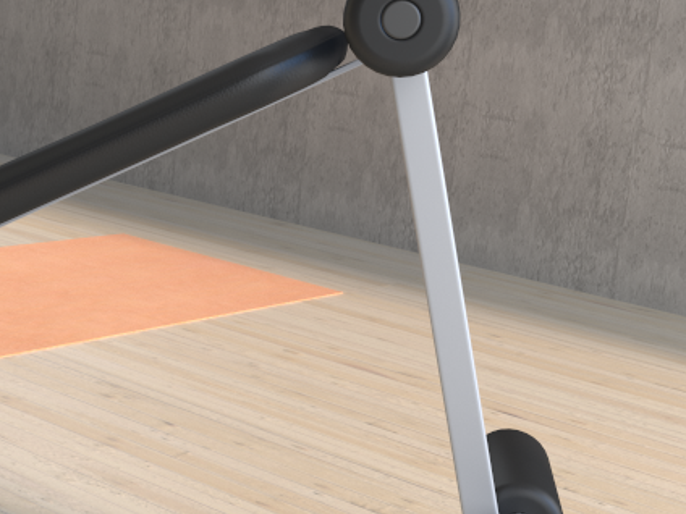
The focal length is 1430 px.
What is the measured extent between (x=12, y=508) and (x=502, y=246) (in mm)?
2307

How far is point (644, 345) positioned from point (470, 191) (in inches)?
33.1

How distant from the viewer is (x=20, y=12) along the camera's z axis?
4.93 m

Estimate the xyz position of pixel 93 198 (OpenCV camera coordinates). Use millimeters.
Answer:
(-768, -182, 4367)

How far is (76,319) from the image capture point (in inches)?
114

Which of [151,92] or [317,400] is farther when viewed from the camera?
[151,92]

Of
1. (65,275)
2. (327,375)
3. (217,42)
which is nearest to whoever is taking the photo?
(327,375)

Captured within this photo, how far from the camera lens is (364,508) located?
81.5 inches

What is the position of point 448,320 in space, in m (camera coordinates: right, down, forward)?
(0.09, 0.05, 1.25)

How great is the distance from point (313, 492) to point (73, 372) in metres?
0.62

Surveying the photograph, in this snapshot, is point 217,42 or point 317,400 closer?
point 317,400

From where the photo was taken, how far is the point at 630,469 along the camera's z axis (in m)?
2.42

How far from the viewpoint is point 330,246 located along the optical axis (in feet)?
13.3

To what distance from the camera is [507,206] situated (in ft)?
13.0

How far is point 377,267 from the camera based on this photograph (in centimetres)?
384

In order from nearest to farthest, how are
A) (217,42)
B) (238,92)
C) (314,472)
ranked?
(238,92), (314,472), (217,42)

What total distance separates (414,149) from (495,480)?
340 millimetres

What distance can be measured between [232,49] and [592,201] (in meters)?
1.25

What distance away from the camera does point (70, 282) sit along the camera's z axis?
10.5ft

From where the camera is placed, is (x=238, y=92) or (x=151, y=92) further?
(x=151, y=92)

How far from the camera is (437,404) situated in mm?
2639

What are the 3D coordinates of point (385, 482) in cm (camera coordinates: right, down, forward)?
(6, 34, 219)

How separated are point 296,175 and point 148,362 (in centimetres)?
176
